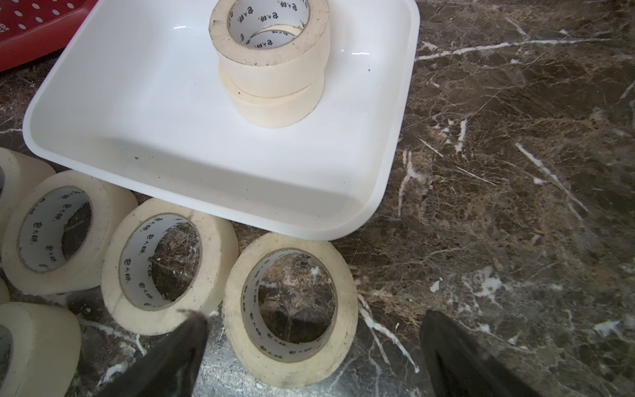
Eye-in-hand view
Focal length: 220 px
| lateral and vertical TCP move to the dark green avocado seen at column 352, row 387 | no dark green avocado in this image |
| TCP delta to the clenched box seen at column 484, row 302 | no clenched box in view |
